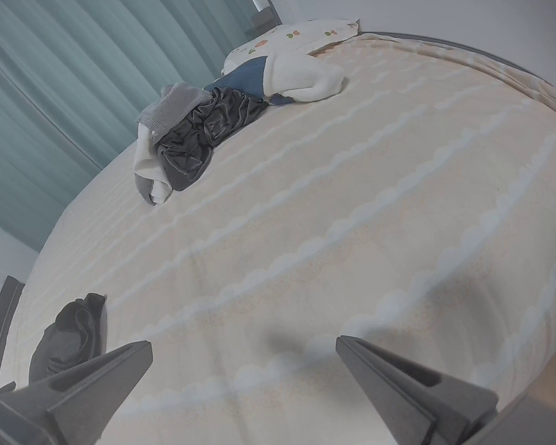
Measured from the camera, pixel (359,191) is 19.3 centimetres away.
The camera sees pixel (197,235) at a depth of 23.9 centimetres.
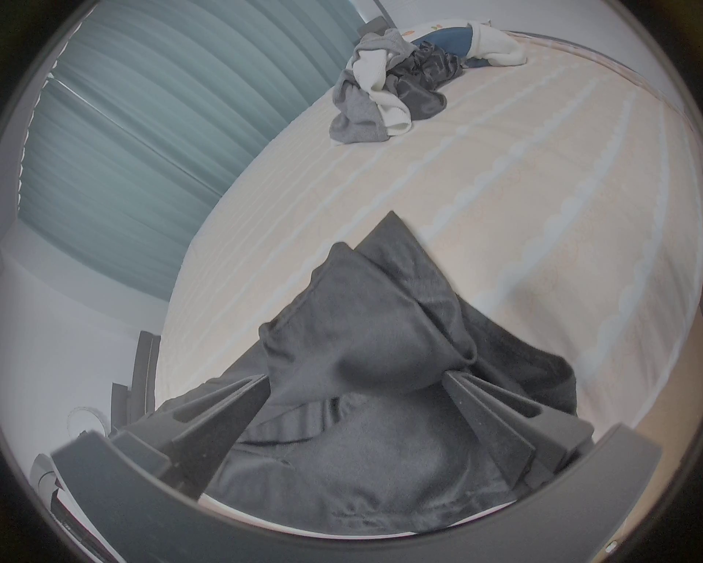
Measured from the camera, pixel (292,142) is 56.5 centimetres away.
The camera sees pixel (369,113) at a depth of 23.1 centimetres.
